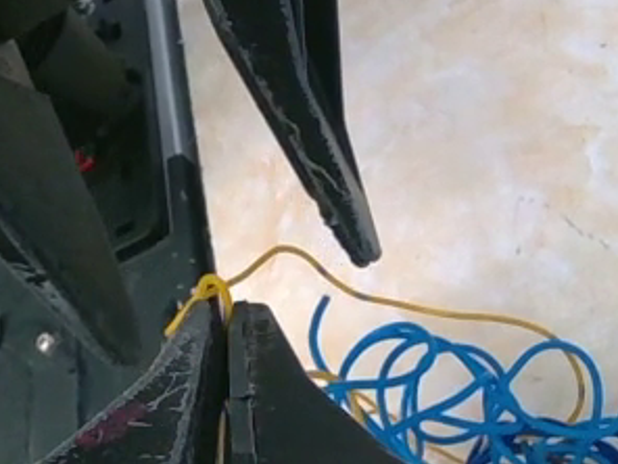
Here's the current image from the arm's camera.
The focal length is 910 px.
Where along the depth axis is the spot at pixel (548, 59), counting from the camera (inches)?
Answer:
roughly 14.1 inches
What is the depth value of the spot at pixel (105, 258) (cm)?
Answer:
roughly 18.7 centimetres
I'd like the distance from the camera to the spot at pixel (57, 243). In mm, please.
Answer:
roughly 169 millimetres
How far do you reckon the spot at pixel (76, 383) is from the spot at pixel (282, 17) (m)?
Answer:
roughly 0.276 metres
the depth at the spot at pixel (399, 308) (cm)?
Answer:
roughly 33.2 centimetres
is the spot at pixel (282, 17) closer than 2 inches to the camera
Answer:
nope
